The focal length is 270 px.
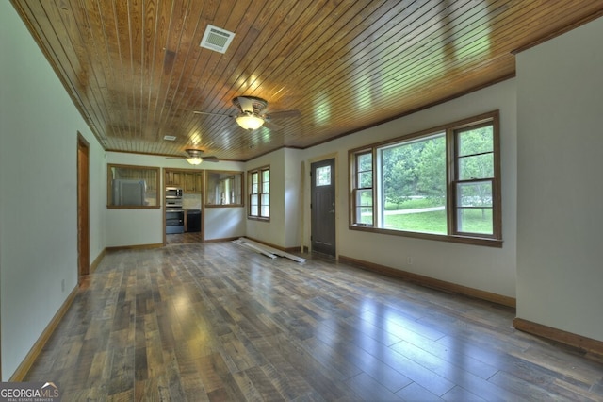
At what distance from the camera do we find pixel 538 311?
2.42 metres

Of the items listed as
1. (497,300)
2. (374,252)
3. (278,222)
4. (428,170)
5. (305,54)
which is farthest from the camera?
(278,222)

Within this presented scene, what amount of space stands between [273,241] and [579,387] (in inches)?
232

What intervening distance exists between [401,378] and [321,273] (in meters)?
2.77

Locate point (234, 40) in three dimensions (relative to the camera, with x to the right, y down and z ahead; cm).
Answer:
(-57, -137, 229)

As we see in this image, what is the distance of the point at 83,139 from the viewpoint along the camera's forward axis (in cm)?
414

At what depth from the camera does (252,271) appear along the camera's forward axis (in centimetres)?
474

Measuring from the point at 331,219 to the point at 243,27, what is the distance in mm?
4221

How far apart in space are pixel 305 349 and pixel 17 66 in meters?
3.01

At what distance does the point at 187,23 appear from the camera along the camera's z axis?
205cm

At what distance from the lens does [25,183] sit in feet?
6.79

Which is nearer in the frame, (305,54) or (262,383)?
(262,383)

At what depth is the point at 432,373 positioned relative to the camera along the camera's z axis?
1.91 metres

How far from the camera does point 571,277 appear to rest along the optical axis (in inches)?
87.8

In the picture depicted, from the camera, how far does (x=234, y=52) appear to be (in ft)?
8.09

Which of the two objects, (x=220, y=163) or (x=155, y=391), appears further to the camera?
(x=220, y=163)

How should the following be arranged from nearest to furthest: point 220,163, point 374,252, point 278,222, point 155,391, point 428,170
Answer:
point 155,391, point 428,170, point 374,252, point 278,222, point 220,163

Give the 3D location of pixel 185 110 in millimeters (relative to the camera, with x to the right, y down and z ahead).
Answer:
(-1731, -1339, 3986)

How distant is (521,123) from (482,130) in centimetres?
83

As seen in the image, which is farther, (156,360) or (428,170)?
(428,170)

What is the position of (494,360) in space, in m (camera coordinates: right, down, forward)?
(1.47, 1.22, 2.05)

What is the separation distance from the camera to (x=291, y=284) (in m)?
3.98

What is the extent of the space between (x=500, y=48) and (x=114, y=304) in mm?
4947
